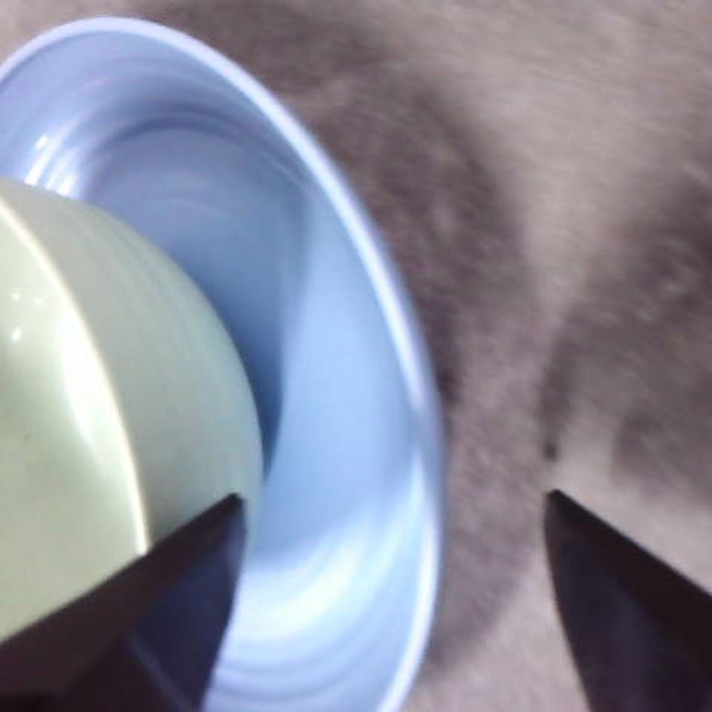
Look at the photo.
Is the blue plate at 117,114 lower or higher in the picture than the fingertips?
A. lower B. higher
B.
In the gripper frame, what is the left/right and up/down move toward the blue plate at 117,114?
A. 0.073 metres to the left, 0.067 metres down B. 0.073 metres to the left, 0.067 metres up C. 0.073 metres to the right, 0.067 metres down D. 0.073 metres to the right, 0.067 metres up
B.
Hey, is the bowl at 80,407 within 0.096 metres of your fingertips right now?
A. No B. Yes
A.
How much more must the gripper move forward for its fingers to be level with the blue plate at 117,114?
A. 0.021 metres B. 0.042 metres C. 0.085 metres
C.
